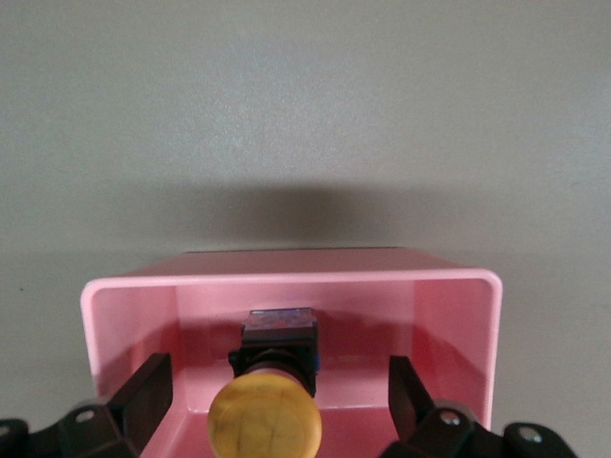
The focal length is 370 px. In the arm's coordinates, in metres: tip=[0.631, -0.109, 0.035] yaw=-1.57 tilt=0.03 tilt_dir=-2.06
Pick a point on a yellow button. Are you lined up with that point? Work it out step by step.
Yellow button: at (265, 421)
Where the gripper would land: (283, 364)
Gap right in the picture ≈ -0.005 m
Gap up in the picture ≈ 0.004 m
Picture right, in the arm's axes = (cos(yaw), sin(yaw)) = (cos(-1.57), sin(-1.57)) = (0.001, -1.000)
Picture up, in the arm's axes = (-sin(yaw), cos(yaw)) = (1.000, 0.001)
Move = gap right * picture right + gap up * picture up = -0.005 * (0.001, -1.000) + 0.004 * (1.000, 0.001) = (0.004, 0.005) m
Goal = tip + move = (0.631, -0.109) + (0.004, 0.005) = (0.635, -0.104) m
Distance to move = sqrt(0.004^2 + 0.005^2) = 0.006 m
Lined up (within 0.02 m)? 0.006 < 0.02, so yes
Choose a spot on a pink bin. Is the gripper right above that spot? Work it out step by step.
Pink bin: at (287, 280)
Where the gripper would land: (283, 364)
Gap right in the picture ≈ 0.003 m
Gap up in the picture ≈ 0.047 m
Picture right, in the arm's axes = (cos(yaw), sin(yaw)) = (cos(-1.57), sin(-1.57)) = (0.001, -1.000)
Picture up, in the arm's axes = (-sin(yaw), cos(yaw)) = (1.000, 0.001)
Move = gap right * picture right + gap up * picture up = 0.003 * (0.001, -1.000) + 0.047 * (1.000, 0.001) = (0.047, -0.003) m
Goal = tip + move = (0.631, -0.109) + (0.047, -0.003) = (0.678, -0.112) m
Distance to move = sqrt(0.047^2 + (-0.003)^2) = 0.047 m
Lined up (within 0.02 m)? 0.047 >= 0.02, so no
